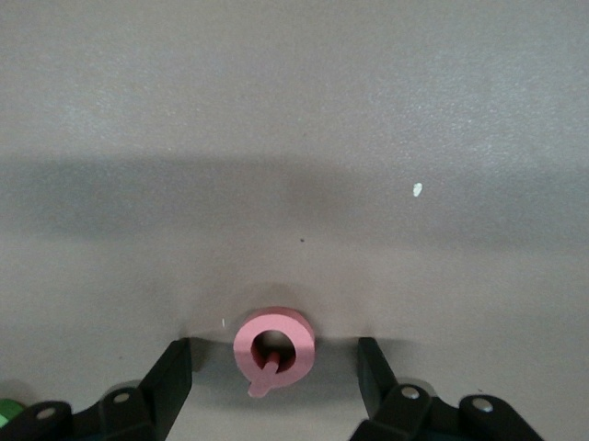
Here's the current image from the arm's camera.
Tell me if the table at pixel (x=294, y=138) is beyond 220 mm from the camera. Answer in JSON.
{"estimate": false}
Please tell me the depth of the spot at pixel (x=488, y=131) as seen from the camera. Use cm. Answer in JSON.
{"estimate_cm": 12.9}
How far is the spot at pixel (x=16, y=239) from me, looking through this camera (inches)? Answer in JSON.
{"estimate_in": 5.7}
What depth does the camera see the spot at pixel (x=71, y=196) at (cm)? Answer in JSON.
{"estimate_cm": 14.0}
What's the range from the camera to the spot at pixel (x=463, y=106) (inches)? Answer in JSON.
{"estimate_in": 5.0}
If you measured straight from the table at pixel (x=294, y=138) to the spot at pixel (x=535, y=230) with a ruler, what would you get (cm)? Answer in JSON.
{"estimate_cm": 9.8}
